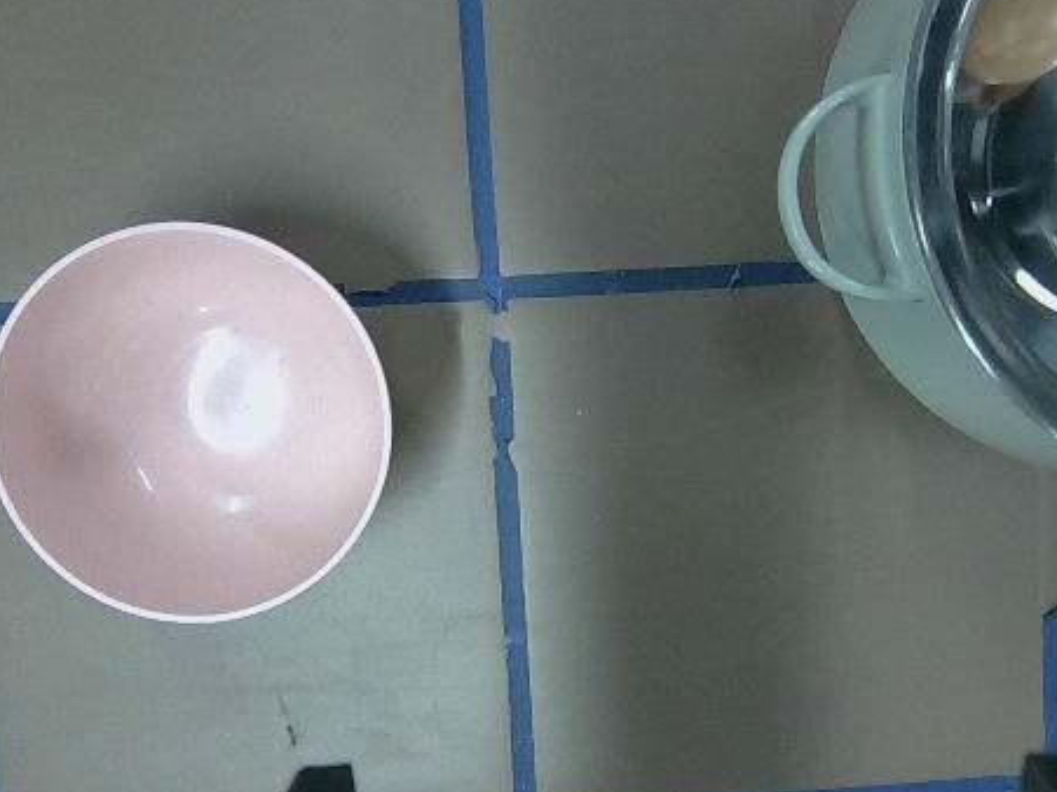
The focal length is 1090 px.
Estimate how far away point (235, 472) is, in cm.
46.2
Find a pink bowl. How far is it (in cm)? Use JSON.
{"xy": [186, 420], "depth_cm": 45.8}
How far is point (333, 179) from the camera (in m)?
0.46
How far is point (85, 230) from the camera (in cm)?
45.9
